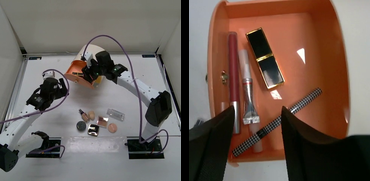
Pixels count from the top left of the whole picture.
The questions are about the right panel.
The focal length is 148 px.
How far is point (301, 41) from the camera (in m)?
0.196
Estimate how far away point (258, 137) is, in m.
0.172
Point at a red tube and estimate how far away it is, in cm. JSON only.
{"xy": [232, 75], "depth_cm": 18.3}
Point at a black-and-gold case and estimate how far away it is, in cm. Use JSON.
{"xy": [265, 58], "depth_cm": 17.5}
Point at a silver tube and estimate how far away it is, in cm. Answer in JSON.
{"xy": [247, 102], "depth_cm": 18.2}
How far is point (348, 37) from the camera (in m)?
0.121
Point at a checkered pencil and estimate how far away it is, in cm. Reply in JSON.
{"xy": [301, 102], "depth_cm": 18.2}
